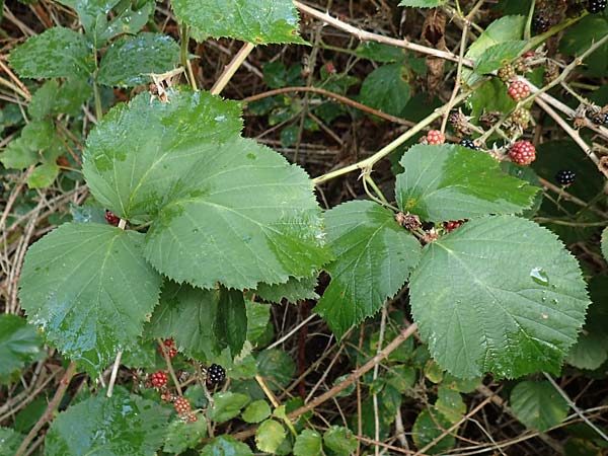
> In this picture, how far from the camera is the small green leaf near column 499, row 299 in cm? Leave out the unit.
47.8
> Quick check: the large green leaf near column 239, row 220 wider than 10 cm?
No.
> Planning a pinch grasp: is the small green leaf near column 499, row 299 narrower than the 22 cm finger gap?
Yes.
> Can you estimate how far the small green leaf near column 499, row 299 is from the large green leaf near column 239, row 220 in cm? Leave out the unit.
13.8
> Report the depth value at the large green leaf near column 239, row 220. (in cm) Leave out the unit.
45.3
